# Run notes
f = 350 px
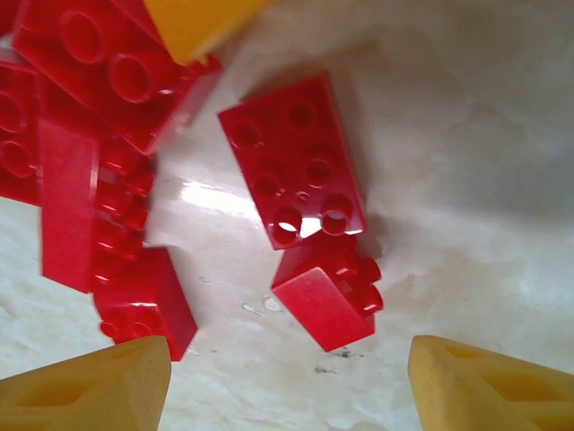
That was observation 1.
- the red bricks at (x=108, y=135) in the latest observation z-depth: 10.3 cm
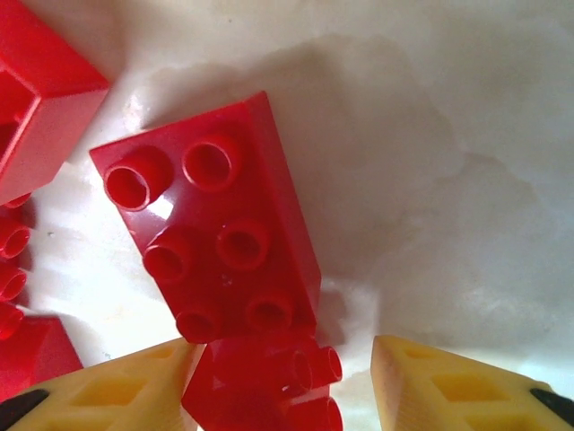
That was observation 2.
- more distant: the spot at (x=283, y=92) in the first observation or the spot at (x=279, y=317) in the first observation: the spot at (x=279, y=317) in the first observation
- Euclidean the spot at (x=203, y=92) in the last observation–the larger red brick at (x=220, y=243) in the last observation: 3.4 cm
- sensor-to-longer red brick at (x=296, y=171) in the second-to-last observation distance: 10.2 cm
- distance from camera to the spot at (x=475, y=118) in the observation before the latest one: 10.5 cm
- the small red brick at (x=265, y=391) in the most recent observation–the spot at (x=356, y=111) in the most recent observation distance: 6.2 cm
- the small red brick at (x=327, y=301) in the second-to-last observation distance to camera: 10.9 cm
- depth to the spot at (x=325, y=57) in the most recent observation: 7.0 cm
